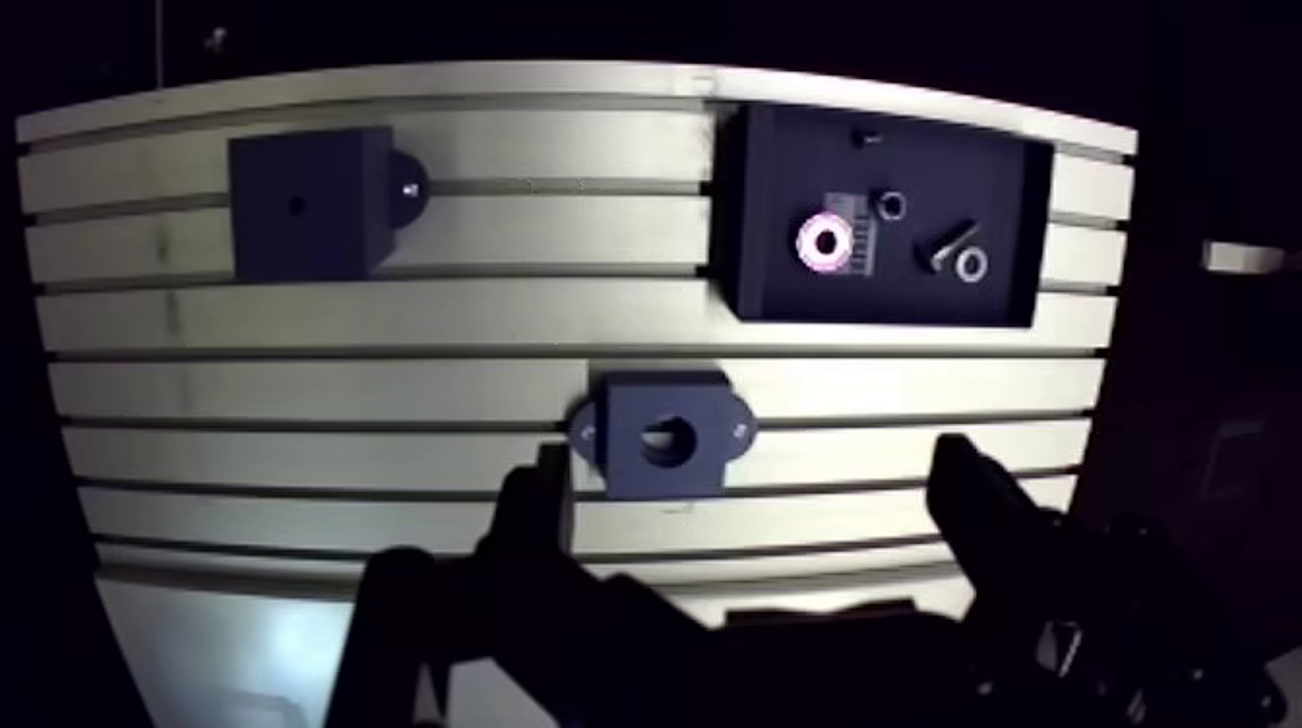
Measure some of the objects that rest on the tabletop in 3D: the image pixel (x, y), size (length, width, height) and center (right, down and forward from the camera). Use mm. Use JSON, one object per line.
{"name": "dark block with hole", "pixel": [307, 206], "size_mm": [81, 76, 72], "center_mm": [-178, -90, 370]}
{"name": "dark block with hole", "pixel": [822, 215], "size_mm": [224, 131, 32], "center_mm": [151, -86, 435]}

